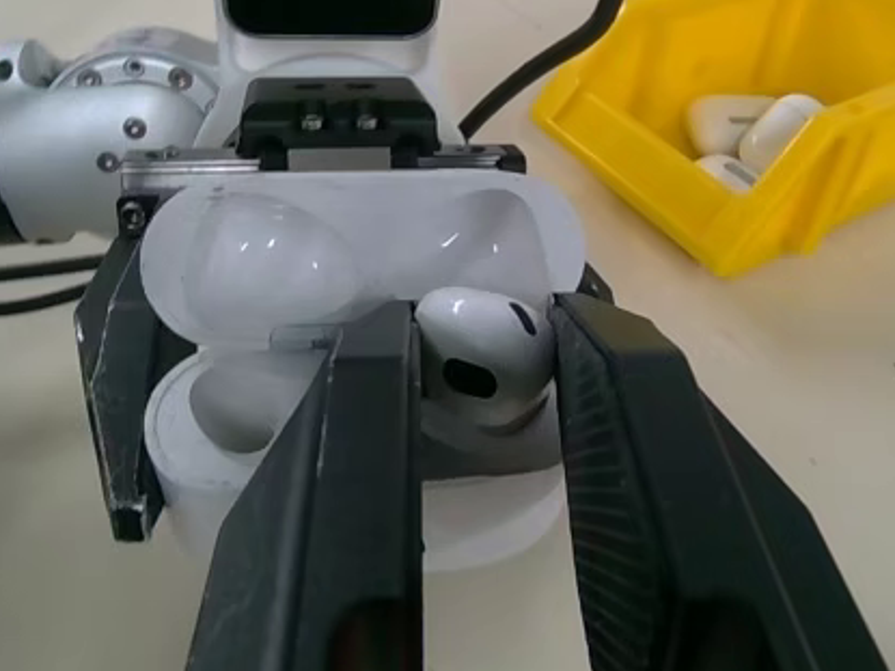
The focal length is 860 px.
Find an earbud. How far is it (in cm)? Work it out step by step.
Position in the image: (486, 344)
Opposite edges: (485, 292), (485, 428)
Size in the image = 428 − 292 = 136 px
True size ≈ 1.6 cm
Distance from the camera = focal length × true size / size in the image = 860 × 1.6 / 136 = 10.1 cm
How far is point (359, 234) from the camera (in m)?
0.11
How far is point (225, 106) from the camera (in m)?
0.19
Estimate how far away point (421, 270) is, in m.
0.11
